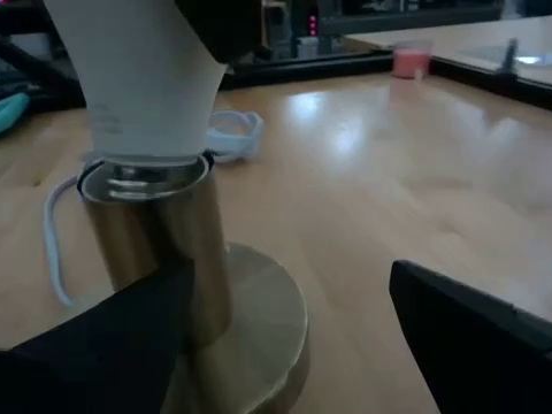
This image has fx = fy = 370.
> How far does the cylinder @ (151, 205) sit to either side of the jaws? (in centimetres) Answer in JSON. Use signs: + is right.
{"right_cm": -3.8}
